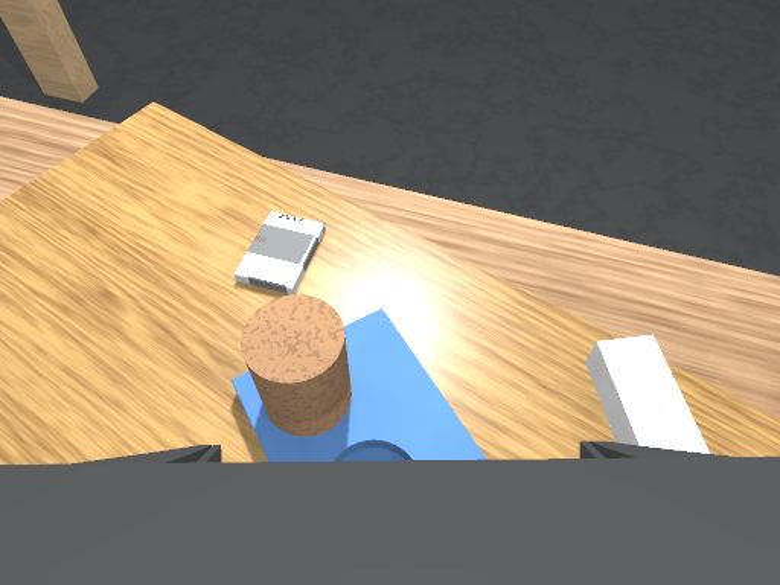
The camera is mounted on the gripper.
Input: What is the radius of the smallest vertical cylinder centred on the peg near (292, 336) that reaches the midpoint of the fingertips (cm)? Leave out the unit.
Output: 7
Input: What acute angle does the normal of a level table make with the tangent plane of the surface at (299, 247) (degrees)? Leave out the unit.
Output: 90
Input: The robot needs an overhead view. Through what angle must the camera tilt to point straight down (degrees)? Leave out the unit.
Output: 36
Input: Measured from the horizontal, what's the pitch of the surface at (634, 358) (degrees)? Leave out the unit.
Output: 0
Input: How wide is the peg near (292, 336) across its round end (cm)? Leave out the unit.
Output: 4
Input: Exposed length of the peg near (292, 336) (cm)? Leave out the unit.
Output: 5
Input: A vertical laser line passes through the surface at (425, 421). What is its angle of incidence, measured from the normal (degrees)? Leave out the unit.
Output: 0
